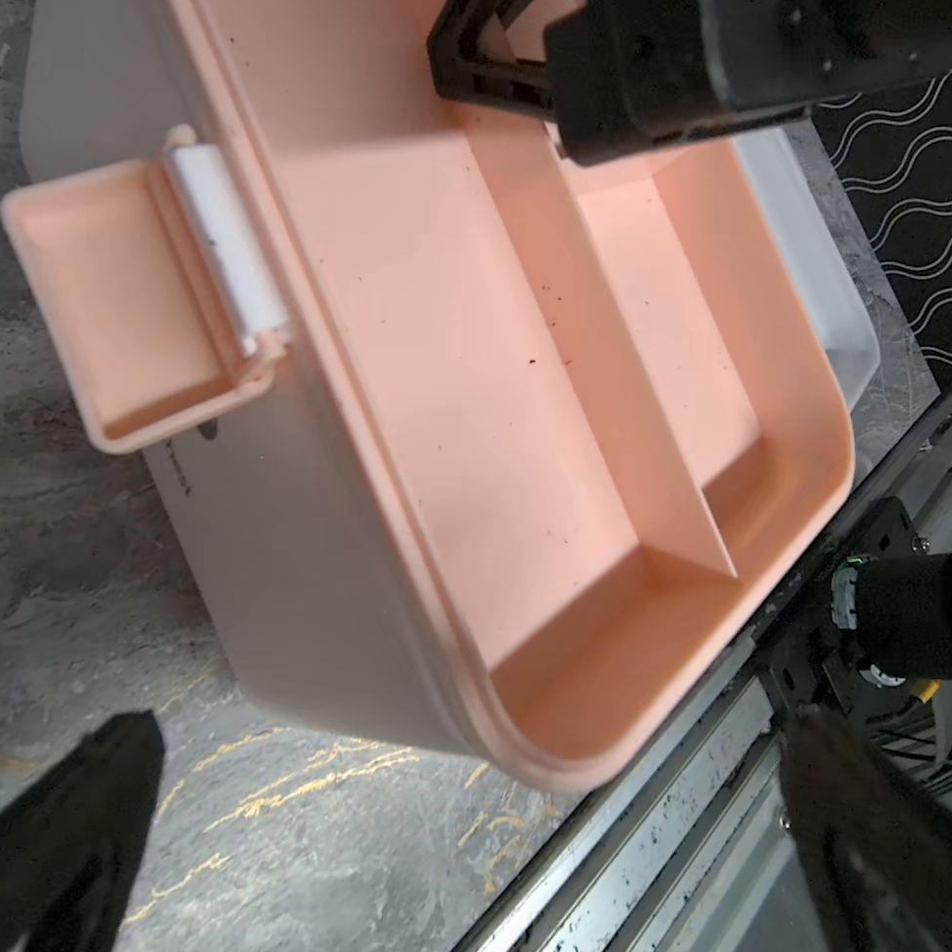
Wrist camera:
Depth-wise, along the approach, the peach plastic tray located at 471,357 lies in front of the fingers by 0.096 m.
The in-plane displacement between the gripper axis and the peach plastic tray located at 471,357 amounts to 0.002 m to the left and 0.015 m up.
